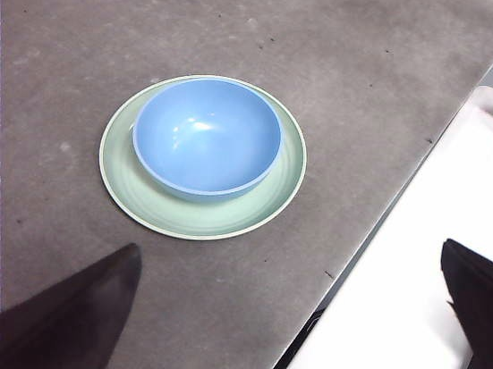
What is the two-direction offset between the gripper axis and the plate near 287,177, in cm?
left by 0.7 centimeters, down by 9.9 centimeters

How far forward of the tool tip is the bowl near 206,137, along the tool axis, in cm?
31.2 centimeters

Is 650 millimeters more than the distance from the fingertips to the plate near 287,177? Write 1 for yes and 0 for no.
1

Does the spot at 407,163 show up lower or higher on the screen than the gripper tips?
higher

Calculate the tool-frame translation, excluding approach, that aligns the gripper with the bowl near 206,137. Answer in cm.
left by 9.5 centimeters, down by 6.4 centimeters

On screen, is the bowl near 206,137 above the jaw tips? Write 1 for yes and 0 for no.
1

